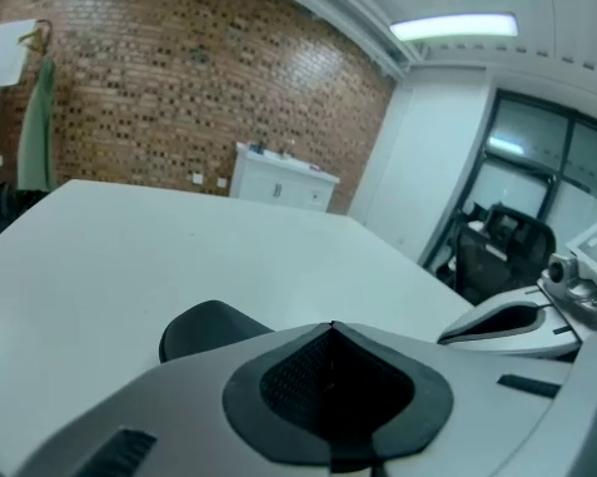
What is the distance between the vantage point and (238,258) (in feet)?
0.90

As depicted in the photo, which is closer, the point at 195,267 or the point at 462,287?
the point at 195,267

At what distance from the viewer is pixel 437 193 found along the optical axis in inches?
66.14

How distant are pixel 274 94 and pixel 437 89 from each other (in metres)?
1.93

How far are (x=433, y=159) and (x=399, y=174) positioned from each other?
45.9 cm

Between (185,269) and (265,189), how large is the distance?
58.73 inches

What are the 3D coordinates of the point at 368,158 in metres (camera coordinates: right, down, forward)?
(0.998, -1.169, 2.488)

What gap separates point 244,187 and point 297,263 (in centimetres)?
139.0

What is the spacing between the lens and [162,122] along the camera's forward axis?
135.2 centimetres

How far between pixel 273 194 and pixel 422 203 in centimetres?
161.8

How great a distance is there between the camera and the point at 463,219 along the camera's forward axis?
4.035 ft

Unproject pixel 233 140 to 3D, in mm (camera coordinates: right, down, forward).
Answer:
(-656, -943, 1709)

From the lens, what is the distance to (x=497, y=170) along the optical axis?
133.1cm

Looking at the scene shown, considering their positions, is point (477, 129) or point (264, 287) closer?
point (264, 287)

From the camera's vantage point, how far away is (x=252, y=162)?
1.46 m

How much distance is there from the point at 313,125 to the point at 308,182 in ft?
2.50

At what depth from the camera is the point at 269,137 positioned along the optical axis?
183.0 cm

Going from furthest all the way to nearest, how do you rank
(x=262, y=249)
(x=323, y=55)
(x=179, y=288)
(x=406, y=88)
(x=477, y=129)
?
(x=406, y=88)
(x=323, y=55)
(x=477, y=129)
(x=262, y=249)
(x=179, y=288)

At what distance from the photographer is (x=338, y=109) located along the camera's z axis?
1942mm

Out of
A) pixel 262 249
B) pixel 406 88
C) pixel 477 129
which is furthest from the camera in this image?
pixel 406 88

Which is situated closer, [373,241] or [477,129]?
[373,241]

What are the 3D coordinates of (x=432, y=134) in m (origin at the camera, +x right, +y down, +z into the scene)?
(1.509, -1.202, 1.673)

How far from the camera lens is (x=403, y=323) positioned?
234 millimetres
